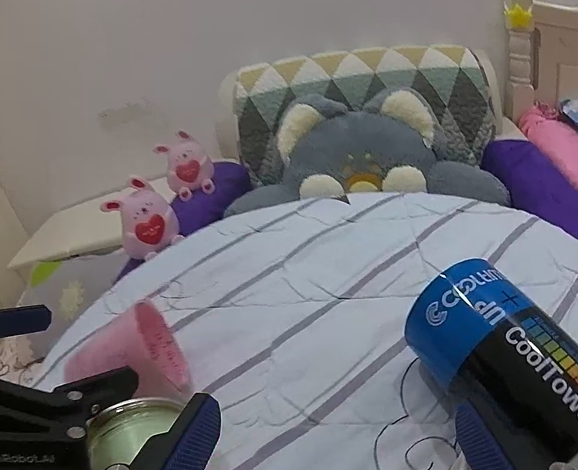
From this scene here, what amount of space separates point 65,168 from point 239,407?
156.0 cm

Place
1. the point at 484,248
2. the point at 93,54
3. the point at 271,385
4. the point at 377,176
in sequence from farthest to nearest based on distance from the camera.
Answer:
the point at 93,54 > the point at 377,176 > the point at 484,248 > the point at 271,385

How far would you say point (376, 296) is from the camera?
0.24 metres

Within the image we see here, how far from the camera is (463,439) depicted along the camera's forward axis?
89 millimetres

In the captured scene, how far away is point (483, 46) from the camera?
0.86 meters

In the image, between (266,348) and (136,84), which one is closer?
(266,348)

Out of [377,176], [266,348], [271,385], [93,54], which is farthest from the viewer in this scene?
[93,54]

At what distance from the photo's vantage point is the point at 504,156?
0.70 metres

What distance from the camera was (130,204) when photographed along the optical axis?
23.88 inches

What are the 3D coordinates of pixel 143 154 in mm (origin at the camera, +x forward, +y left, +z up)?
(1278, 545, 318)

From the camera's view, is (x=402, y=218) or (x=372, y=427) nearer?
(x=372, y=427)

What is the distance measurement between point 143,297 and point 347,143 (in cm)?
58.3

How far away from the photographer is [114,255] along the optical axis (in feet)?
3.17

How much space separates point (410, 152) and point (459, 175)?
11.6 cm

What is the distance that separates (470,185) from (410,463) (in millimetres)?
641

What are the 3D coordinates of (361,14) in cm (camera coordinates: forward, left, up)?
(89.2, -17.6, 64.1)

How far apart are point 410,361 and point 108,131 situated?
1.38 metres

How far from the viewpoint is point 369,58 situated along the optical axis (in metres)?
0.88

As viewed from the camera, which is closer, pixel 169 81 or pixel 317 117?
pixel 317 117

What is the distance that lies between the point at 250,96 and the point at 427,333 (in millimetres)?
895

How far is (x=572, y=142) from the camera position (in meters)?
0.71

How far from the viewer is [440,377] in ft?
0.50

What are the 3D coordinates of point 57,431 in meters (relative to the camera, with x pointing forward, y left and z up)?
(0.104, 0.093, -0.068)
